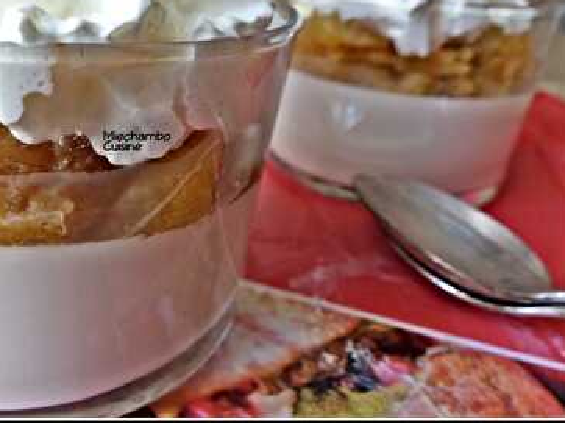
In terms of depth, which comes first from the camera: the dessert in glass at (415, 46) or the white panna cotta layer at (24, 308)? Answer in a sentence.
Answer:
The nearer one is the white panna cotta layer.
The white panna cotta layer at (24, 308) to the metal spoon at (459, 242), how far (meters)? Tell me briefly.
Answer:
0.123 m
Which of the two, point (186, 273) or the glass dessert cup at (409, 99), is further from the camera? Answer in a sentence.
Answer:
It would be the glass dessert cup at (409, 99).
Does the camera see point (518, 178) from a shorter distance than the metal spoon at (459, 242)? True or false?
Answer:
false
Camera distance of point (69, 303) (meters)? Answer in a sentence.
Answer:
It's 0.220 m away.
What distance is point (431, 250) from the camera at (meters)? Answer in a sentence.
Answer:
It's 0.285 m away.
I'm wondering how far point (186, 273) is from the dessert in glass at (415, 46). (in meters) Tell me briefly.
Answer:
Straight line: 0.115 m.
